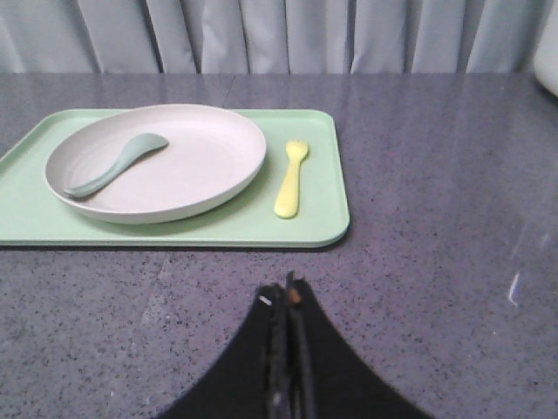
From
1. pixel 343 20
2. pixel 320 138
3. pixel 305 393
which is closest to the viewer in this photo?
pixel 305 393

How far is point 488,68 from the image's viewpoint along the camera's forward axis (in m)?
0.71

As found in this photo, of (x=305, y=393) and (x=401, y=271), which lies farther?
(x=401, y=271)

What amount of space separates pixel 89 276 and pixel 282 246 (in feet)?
0.52

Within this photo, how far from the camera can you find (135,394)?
0.27m

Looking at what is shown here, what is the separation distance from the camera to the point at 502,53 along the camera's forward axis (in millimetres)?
696

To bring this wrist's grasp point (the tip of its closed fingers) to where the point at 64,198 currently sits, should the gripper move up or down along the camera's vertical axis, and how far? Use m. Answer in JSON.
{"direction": "up", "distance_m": 0.033}

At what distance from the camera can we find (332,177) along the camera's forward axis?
1.501 ft

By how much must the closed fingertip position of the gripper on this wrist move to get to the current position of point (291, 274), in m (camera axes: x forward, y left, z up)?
(0.207, -0.009, -0.025)

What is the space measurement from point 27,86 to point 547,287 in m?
0.75

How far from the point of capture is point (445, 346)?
289mm

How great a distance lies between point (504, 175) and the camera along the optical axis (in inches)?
18.10

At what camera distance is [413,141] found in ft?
1.73

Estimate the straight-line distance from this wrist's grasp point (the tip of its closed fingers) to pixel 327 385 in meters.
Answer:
0.05

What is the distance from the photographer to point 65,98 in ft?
2.17

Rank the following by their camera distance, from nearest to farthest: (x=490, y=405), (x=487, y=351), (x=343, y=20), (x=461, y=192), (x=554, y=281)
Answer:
(x=490, y=405) < (x=487, y=351) < (x=554, y=281) < (x=461, y=192) < (x=343, y=20)

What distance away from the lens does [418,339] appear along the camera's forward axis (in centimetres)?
29.4

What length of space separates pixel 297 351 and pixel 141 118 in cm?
50.8

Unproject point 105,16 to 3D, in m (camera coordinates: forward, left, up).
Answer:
(0.687, 0.272, 0.290)

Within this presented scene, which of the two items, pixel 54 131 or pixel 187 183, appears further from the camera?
pixel 54 131

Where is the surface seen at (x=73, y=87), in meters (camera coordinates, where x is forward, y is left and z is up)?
(0.696, 0.326, 0.179)

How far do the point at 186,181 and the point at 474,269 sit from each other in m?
0.29

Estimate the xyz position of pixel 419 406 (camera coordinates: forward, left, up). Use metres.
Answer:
(0.256, -0.085, -0.122)

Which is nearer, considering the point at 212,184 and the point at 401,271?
the point at 401,271

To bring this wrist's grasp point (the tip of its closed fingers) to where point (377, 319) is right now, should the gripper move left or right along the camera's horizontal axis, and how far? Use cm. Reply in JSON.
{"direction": "right", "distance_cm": 7.0}

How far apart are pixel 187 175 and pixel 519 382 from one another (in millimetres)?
348

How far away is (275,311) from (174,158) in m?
0.42
